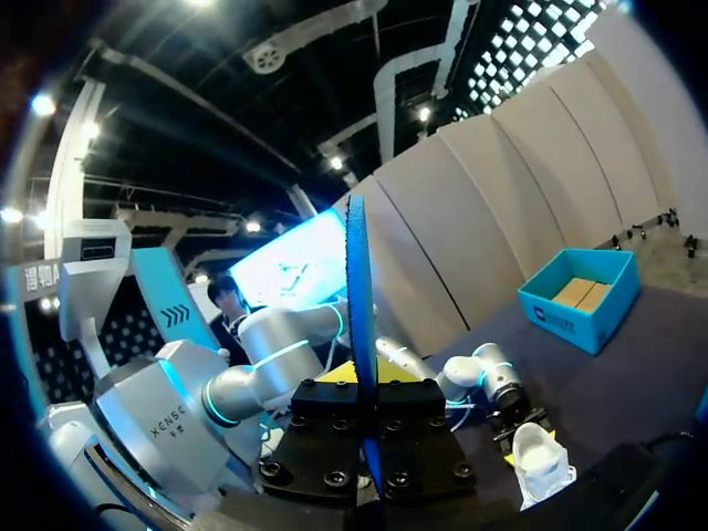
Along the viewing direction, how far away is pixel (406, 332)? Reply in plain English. Pixel (406, 332) appears at a camera distance of 2.21m.
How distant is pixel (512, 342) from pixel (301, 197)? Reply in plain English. The estimated distance from pixel (512, 342) to pixel (301, 197) is 5.68m.
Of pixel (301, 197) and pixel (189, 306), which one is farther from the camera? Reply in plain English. Checking pixel (189, 306) against pixel (301, 197), the farther from the camera turns out to be pixel (301, 197).
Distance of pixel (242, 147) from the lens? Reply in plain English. Along the camera's viewing axis, pixel (242, 147) is 3.55m out.
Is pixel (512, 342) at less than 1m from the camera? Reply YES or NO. YES
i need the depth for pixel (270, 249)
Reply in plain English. In camera coordinates, pixel (270, 249) has a depth of 1.77m.
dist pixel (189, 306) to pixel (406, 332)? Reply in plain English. From pixel (189, 306) to pixel (406, 332) it is 2.35m.
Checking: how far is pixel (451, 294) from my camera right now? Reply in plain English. The photo places pixel (451, 294) at a depth of 1.98m.
